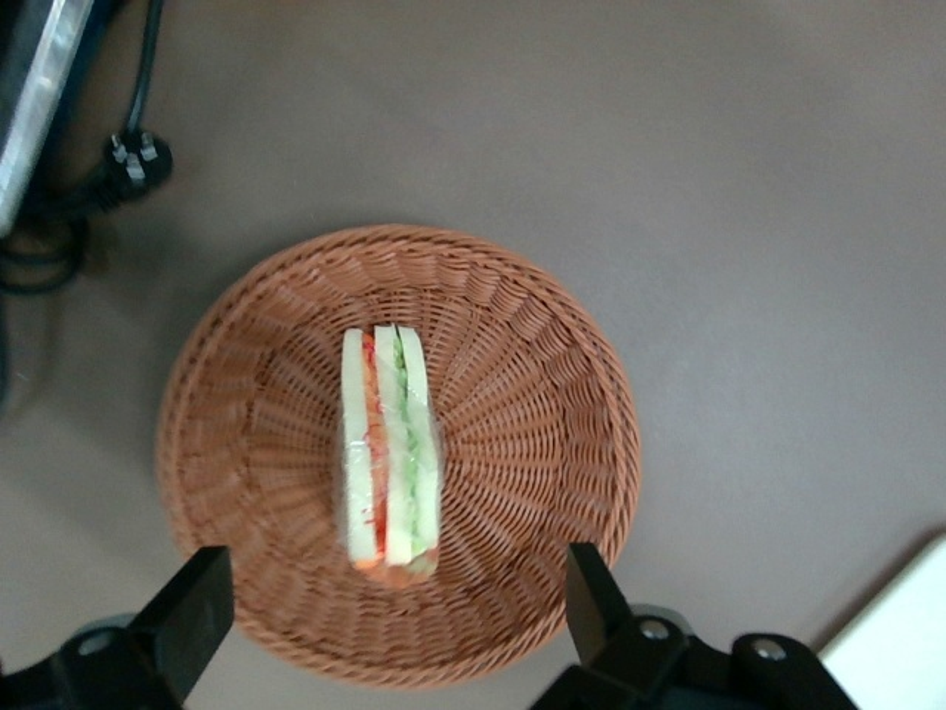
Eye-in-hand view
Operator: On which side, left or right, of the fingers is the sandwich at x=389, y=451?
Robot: Confirmed: left.
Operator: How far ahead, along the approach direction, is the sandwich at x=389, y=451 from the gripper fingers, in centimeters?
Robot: Something like 14.4 cm.
